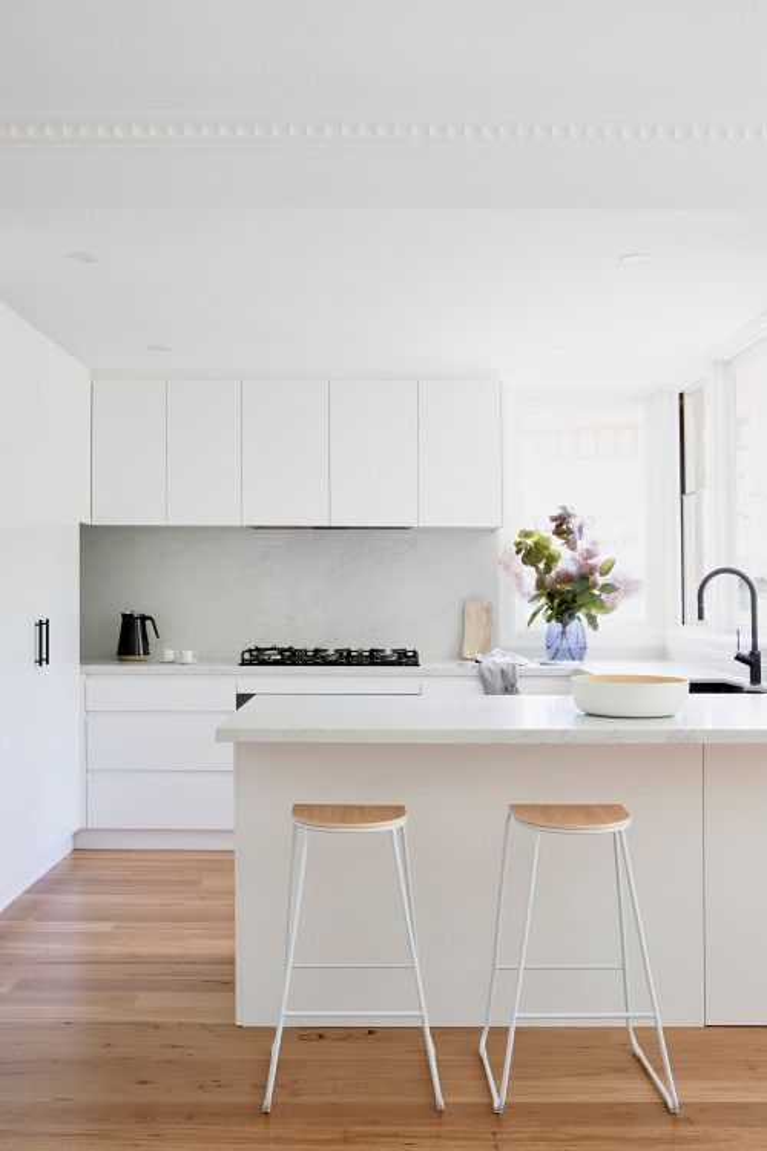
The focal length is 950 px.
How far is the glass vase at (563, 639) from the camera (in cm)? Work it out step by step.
Edges: (576, 616), (576, 662)
Actual size ~ 25.6 cm
Size in pixels = 662 - 616 = 46 px
Depth = focal length * actual size / size in pixels = 950 * 25.6 / 46 = 528.7 cm
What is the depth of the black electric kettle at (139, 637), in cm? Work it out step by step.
Edges: (133, 612), (133, 661)
Actual size ~ 26.5 cm
Size in pixels = 661 - 612 = 49 px
Depth = focal length * actual size / size in pixels = 950 * 26.5 / 49 = 513.8 cm
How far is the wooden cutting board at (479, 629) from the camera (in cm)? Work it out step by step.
Edges: (477, 598), (474, 660)
Actual size ~ 35.1 cm
Size in pixels = sqrt((477 - 474)**2 + (660 - 598)**2) = 62 px
Depth = focal length * actual size / size in pixels = 950 * 35.1 / 62 = 537.8 cm
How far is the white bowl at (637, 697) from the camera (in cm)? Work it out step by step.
Edges: (572, 695), (688, 695)
Actual size ~ 33.2 cm
Size in pixels = 688 - 572 = 116 px
Depth = focal length * actual size / size in pixels = 950 * 33.2 / 116 = 271.9 cm
